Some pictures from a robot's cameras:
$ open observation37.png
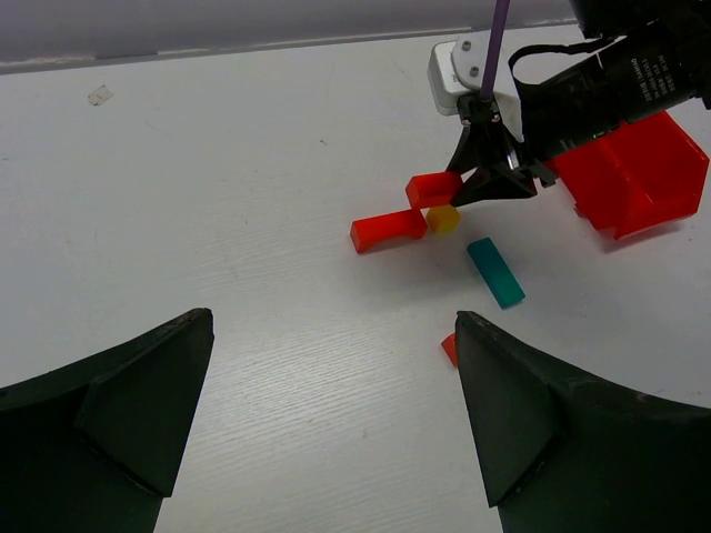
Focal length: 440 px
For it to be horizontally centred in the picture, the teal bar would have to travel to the left.
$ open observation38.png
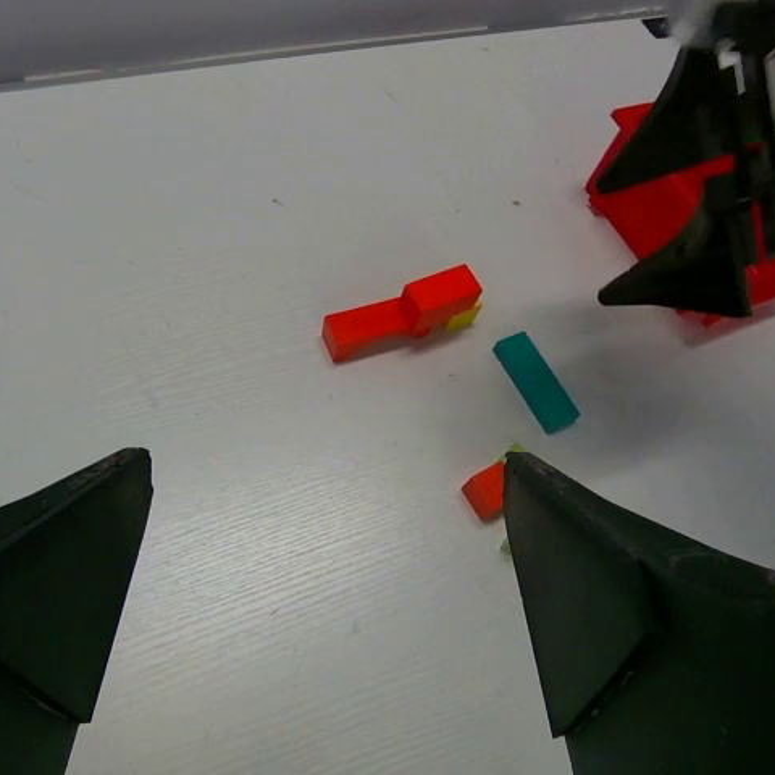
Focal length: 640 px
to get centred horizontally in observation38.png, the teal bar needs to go left.
